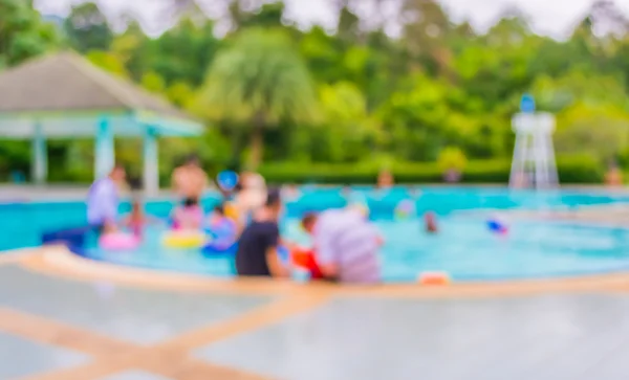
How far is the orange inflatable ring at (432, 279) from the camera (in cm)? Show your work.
Edges: (418, 278), (449, 278)
Actual size ≈ 27.1 cm
Apparent size = 449 − 418 = 31 px
Focal length ≈ 650 px
Distance from the camera = focal length × actual size / apparent size = 650 × 27.1 / 31 = 568.2 cm
